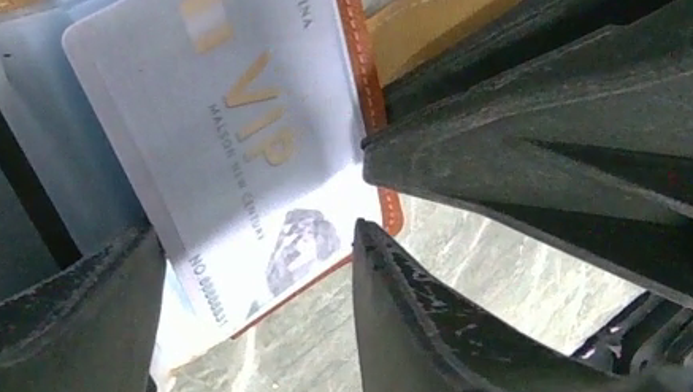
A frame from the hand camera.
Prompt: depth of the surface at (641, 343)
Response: 0.339 meters

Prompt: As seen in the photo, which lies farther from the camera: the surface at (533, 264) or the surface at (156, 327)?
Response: The surface at (533, 264)

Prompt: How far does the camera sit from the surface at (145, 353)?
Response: 0.127 meters

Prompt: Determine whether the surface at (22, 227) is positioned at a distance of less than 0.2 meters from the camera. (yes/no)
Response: Yes

